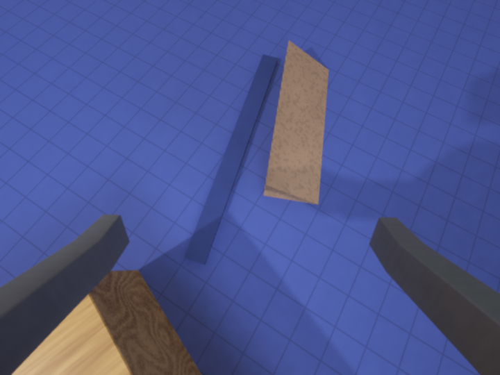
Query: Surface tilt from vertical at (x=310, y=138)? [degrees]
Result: about 60°
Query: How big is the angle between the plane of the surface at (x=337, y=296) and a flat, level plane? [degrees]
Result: about 0°
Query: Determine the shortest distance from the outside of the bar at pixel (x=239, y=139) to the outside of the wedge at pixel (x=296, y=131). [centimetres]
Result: about 0.8 cm
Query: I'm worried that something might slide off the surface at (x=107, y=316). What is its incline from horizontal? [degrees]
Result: about 90°
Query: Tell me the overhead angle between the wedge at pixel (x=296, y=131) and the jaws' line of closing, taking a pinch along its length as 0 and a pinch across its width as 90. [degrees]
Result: about 81°
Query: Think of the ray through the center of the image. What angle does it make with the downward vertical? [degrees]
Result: about 19°
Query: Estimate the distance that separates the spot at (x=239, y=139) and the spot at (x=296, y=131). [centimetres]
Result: about 5.0 cm
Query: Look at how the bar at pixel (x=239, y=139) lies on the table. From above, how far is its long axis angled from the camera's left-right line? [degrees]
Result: about 73°
